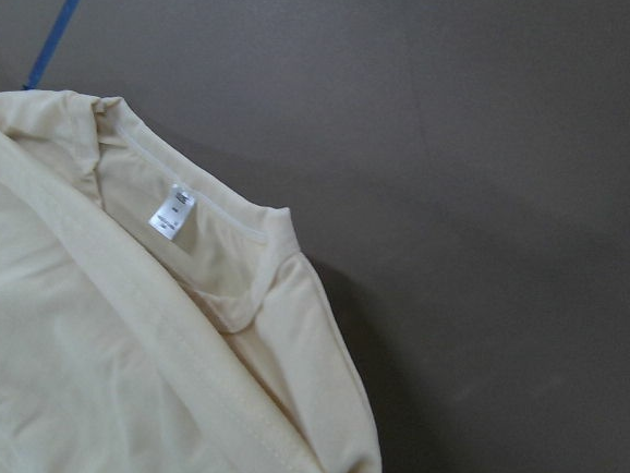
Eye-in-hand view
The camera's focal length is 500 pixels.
- Compared with the spot now at the image centre, does the fabric at 122,366 slip out of the picture earlier or later when the camera turns left?
= later
- Which way should the camera pan to push the fabric at 122,366 out of the frame as quickly as possible: right or left?
= right
